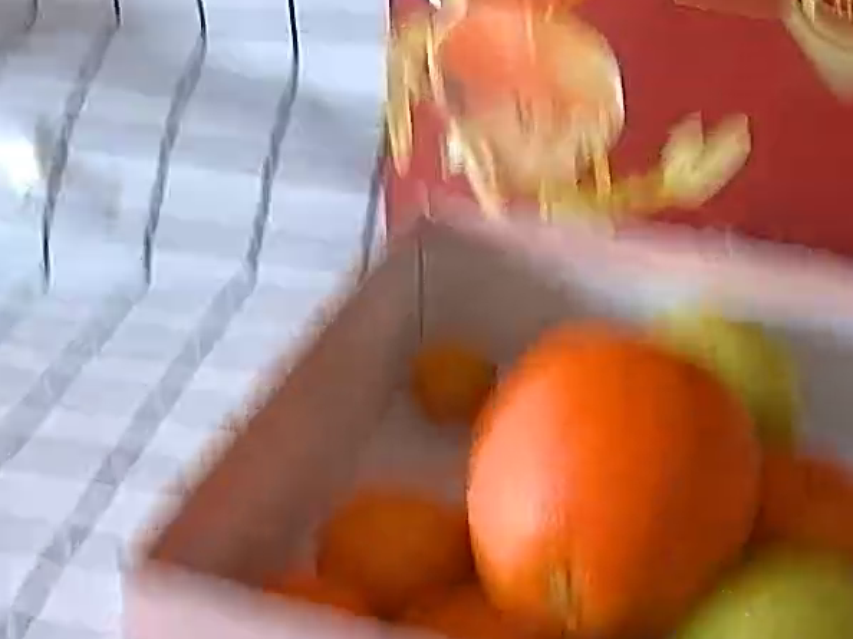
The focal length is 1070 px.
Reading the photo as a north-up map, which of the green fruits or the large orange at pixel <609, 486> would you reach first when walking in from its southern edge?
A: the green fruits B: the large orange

A

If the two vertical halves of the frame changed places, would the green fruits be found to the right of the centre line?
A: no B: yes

A

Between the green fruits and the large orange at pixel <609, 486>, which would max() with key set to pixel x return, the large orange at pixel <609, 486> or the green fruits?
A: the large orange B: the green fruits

B

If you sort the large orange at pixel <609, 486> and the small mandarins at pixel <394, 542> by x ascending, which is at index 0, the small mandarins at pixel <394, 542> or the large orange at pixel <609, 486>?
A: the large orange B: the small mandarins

B

